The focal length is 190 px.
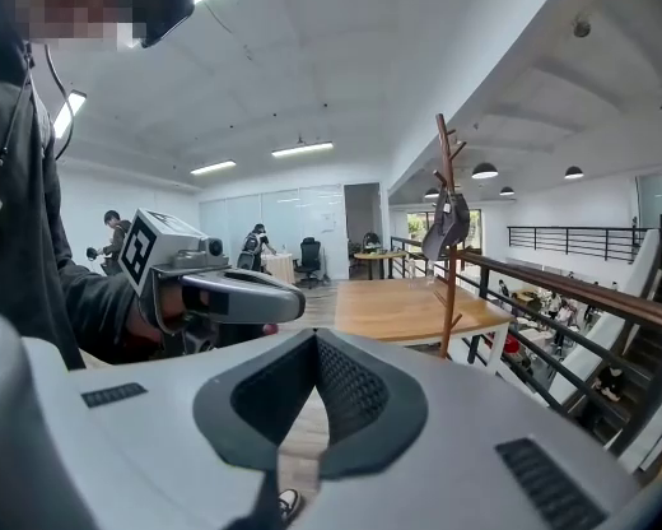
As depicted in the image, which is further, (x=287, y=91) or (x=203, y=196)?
(x=203, y=196)

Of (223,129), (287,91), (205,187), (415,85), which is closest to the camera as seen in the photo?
(415,85)

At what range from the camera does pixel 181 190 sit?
4.05 m

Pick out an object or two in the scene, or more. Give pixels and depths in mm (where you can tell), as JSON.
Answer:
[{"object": "long wooden table", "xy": [408, 306], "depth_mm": 1136}, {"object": "dark railing", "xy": [573, 293]}]

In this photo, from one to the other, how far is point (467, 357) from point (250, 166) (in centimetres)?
529.1

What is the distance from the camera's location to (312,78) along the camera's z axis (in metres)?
2.05

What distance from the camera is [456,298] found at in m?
1.14

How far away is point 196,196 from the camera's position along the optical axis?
4459 mm

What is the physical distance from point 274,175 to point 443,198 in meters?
4.40

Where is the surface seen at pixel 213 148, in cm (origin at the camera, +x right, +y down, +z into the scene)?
(-278.2, -270.0, 354.8)

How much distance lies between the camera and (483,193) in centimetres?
494.7

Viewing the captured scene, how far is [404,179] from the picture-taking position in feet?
9.76

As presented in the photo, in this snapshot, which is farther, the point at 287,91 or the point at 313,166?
the point at 313,166

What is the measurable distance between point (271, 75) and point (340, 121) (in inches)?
66.91

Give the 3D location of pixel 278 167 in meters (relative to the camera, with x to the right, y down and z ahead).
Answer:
(-1.260, -2.321, 4.116)

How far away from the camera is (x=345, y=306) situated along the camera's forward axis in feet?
4.03

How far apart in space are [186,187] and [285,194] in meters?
2.69

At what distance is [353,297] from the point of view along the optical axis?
1368 millimetres
